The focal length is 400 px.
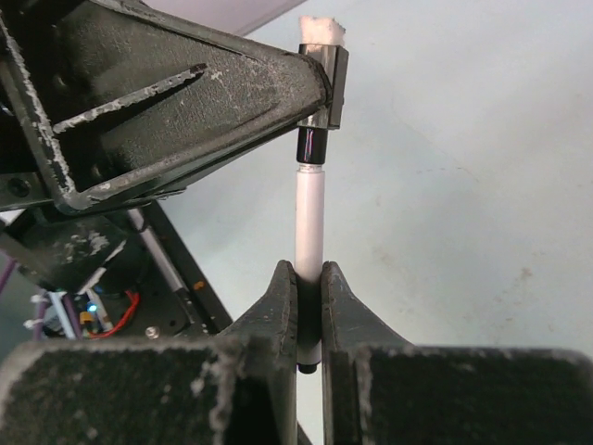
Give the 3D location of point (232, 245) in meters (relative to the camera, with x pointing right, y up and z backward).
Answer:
(-0.072, -0.026, -0.454)

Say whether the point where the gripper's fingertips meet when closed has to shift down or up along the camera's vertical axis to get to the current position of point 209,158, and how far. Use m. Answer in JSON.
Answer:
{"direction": "up", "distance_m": 0.037}

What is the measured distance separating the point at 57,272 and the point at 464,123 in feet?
1.49

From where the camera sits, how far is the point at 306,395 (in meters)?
0.38

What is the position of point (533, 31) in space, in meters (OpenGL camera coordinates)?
(0.324, 0.261, -0.527)

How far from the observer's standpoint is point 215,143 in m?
0.11

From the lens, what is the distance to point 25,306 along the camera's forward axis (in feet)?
1.50

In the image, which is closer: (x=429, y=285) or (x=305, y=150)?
(x=305, y=150)

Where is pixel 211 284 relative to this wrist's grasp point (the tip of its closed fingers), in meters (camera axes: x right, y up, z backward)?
(-0.097, -0.049, -0.289)

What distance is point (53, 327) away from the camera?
0.44 meters

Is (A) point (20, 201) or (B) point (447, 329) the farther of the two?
(B) point (447, 329)

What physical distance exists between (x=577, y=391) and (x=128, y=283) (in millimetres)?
442

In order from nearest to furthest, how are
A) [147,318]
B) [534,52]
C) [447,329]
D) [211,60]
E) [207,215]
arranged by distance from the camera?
[211,60], [447,329], [147,318], [207,215], [534,52]

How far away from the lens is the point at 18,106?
0.390 feet

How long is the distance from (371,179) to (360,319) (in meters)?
0.39

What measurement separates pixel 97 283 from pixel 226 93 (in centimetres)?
34.9

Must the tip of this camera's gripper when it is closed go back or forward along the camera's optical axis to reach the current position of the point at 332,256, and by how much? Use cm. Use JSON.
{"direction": "forward", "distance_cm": 28.1}

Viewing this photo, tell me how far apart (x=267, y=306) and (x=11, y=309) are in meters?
0.48

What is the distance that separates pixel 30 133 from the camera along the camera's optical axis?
0.12 m

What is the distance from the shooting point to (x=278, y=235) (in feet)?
1.48

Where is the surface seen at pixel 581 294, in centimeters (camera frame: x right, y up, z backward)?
(27.9, -7.0, -37.5)

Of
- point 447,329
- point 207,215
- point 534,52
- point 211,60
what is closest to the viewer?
point 211,60

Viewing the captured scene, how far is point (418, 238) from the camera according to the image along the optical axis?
425 millimetres

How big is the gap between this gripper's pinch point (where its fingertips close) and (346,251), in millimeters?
286

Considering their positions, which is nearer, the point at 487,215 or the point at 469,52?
the point at 487,215

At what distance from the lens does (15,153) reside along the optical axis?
126 millimetres

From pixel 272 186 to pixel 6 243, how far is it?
0.26m
